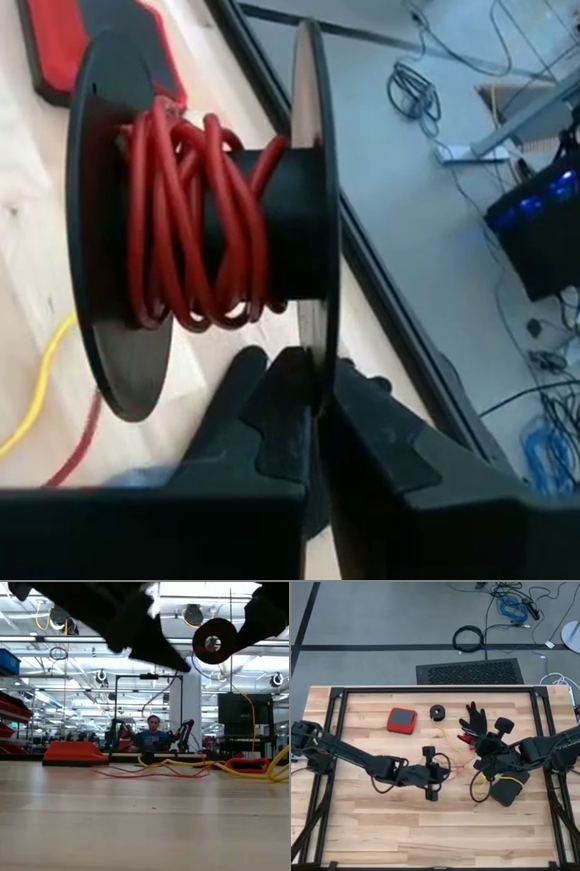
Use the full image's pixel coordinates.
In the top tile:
the black reel at (209, 227) side relative to gripper (left/right) = left
the black reel at (209, 227) above/below tool axis (wrist cam) = up by 2.9 cm
